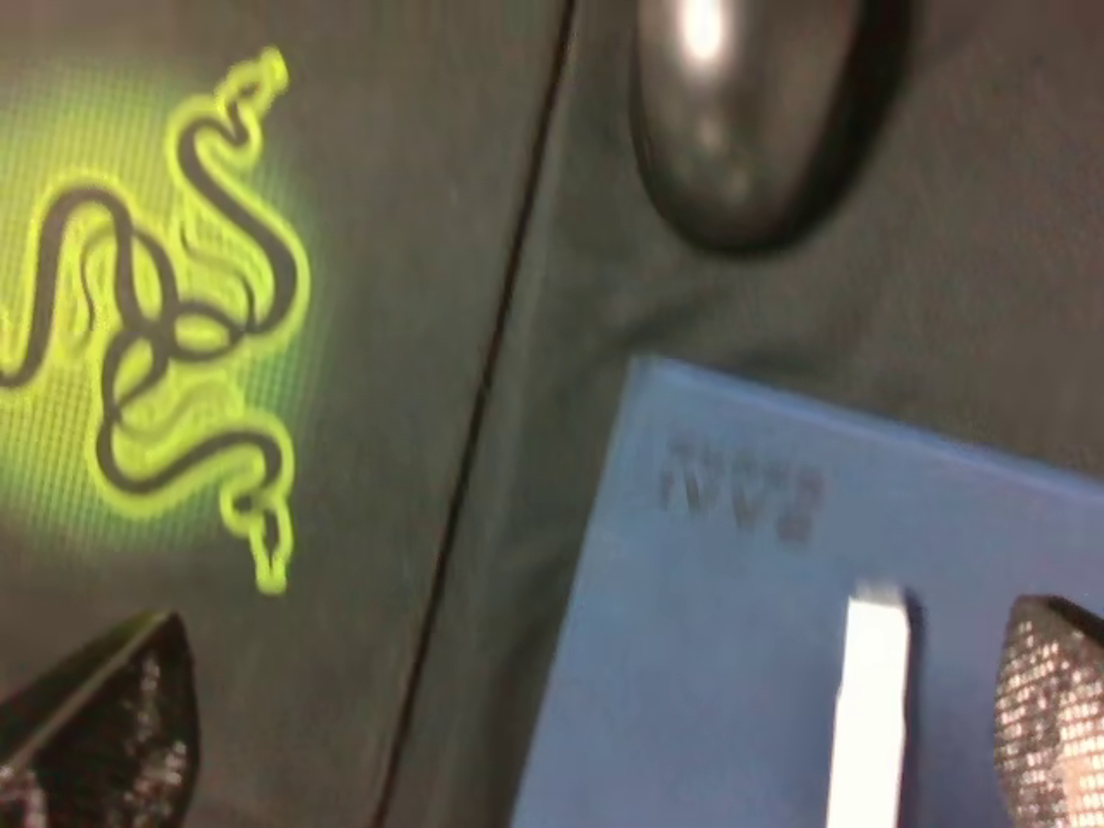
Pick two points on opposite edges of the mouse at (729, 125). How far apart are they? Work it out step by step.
Real size ~ 5.0 cm
Edges: (632, 125), (832, 125)
Size in pixels = 832 - 632 = 200 px
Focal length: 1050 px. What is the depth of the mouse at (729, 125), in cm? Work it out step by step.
Distance = focal length * real size / size in pixels = 1050 * 5.0 / 200 = 26.2 cm
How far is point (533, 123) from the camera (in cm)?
29.7
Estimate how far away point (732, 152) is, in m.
0.262
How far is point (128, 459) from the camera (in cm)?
32.6
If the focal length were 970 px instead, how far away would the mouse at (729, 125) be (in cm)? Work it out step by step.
Distance = focal length * real size / size in pixels = 970 * 5.0 / 200 = 24.2 cm
